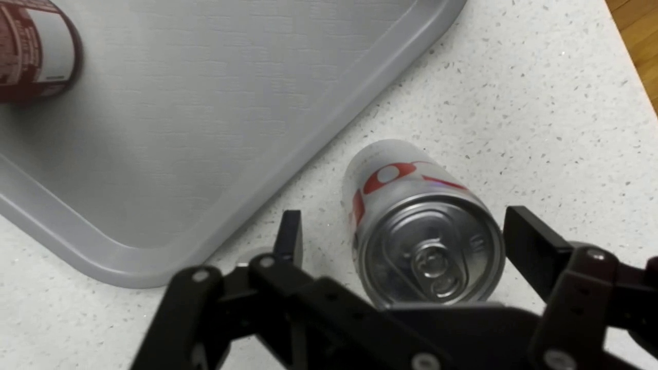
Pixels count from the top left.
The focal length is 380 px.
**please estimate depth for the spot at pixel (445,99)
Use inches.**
Approx. 8.8 in

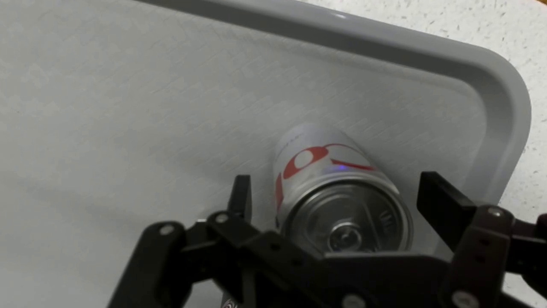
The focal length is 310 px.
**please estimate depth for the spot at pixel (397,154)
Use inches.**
Approx. 9.0 in

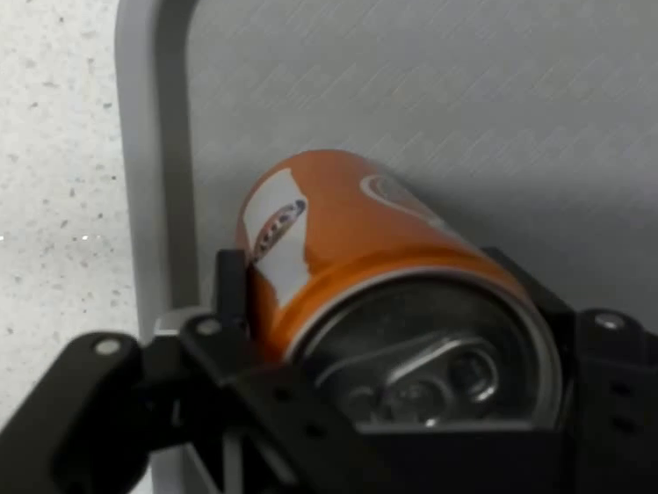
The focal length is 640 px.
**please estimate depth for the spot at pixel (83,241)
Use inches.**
Approx. 8.3 in

